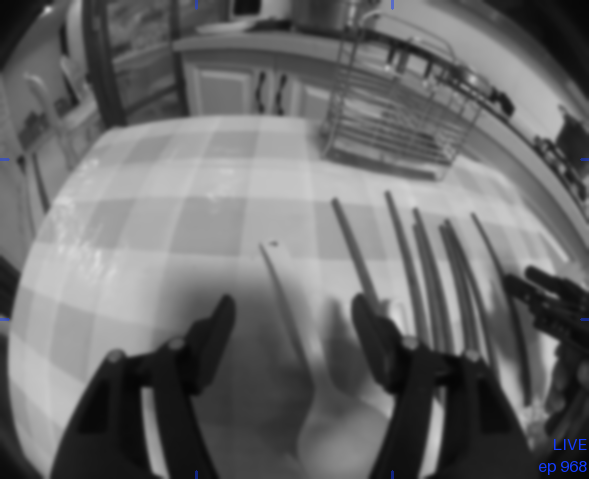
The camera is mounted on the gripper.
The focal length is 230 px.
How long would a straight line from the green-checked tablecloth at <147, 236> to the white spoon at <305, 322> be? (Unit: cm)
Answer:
13.8
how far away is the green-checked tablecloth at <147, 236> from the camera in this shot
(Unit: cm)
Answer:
15.7
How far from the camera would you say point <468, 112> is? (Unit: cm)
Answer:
28.2
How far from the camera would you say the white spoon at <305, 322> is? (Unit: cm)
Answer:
13.6
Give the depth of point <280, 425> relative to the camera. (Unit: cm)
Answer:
9.9
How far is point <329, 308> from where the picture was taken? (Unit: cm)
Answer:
14.3
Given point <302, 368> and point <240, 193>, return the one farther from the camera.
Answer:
point <240, 193>
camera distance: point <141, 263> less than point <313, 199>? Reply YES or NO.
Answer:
YES.
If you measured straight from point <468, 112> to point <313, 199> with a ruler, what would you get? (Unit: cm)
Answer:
38.8
